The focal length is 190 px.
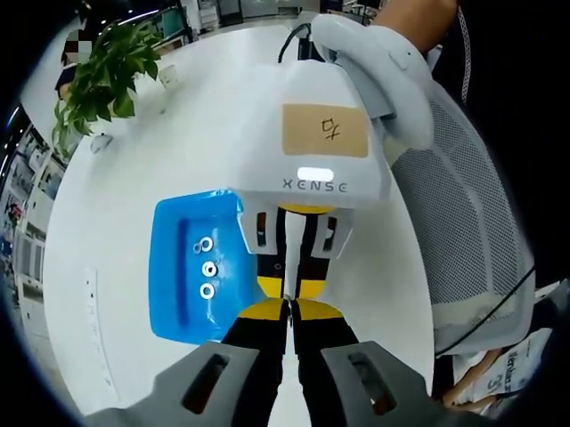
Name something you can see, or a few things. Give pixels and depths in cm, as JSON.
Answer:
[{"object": "washers", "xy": [209, 269], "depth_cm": 21.8}]

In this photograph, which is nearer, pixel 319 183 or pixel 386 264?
pixel 319 183

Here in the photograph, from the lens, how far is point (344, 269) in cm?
21.8

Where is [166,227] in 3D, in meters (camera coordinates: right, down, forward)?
(-0.161, 0.018, 0.212)

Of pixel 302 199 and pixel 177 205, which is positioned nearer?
pixel 302 199

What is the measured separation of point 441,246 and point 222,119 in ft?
1.57

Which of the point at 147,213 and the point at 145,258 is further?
the point at 147,213

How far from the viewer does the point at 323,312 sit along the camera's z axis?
8.7 cm

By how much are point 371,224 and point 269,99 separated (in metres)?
0.23

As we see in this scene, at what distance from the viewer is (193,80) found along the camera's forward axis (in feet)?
1.46

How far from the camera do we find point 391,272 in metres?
0.21

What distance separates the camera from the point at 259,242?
141 millimetres

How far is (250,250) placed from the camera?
0.465 feet

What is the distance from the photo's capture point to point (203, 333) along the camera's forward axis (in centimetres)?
16.4

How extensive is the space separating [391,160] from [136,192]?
0.53 m

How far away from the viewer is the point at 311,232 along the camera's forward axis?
0.14 meters

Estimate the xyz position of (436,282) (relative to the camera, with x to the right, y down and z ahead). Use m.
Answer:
(0.267, 0.124, 0.245)

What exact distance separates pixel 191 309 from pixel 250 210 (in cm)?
17.1
